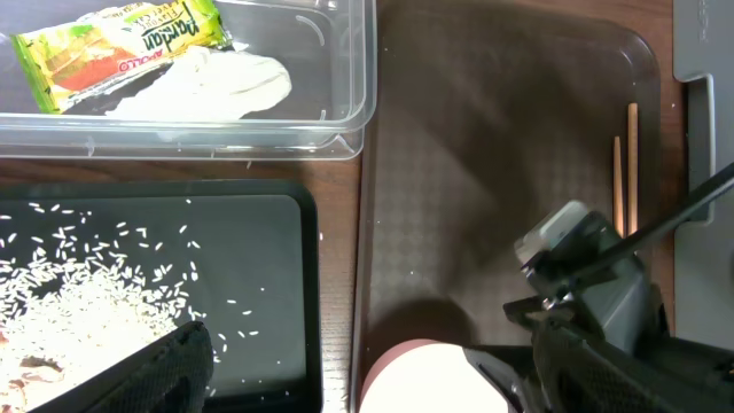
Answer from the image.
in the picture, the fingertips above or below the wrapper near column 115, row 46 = Below.
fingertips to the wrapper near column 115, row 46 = Left: 7 inches, up: 2 inches, forward: 8 inches.
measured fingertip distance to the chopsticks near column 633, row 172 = 15 inches.
